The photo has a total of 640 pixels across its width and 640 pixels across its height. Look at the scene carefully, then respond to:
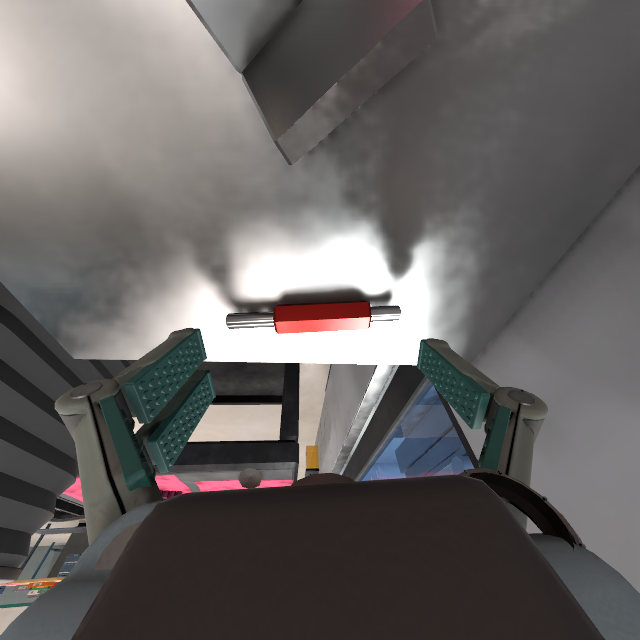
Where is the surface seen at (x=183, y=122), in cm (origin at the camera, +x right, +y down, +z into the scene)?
(-5.3, -7.7, 8.8)

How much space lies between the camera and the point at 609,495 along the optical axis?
11.4 centimetres

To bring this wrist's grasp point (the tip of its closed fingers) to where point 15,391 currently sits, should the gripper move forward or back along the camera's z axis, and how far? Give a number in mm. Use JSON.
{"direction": "forward", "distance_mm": 165}

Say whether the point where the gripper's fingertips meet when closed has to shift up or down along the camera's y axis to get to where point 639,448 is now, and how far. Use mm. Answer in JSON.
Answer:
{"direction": "down", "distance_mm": 38}

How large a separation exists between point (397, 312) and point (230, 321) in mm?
104

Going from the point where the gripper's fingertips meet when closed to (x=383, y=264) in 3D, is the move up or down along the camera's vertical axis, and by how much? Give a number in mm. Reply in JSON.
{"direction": "up", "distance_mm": 55}

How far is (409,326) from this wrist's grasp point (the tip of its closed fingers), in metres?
0.081

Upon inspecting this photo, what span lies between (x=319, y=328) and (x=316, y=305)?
0.047ft

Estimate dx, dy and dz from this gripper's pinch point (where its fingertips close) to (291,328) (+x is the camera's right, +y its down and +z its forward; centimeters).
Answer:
(-1.5, -1.7, 0.9)

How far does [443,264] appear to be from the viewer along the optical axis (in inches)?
5.34

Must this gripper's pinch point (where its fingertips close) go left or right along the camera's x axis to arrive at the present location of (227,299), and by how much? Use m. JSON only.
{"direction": "left", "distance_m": 0.056}

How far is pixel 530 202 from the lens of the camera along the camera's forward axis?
115mm

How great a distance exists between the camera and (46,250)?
118mm

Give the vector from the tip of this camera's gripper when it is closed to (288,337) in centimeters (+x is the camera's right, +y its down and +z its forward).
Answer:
(-2.1, -0.9, 3.8)

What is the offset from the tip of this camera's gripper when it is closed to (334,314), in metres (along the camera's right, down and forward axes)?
(0.012, -0.025, 0.007)

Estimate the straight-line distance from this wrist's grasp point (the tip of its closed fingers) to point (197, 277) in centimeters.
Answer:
8.3

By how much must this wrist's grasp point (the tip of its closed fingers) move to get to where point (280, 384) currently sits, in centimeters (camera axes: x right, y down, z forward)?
(-27.7, 43.4, 147.2)

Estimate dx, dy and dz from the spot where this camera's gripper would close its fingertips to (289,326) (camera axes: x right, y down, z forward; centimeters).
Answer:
(-1.6, -1.8, 0.8)

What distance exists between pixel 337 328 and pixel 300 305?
2.7 cm

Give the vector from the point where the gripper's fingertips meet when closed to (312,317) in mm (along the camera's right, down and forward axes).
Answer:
(-2, -23, 6)
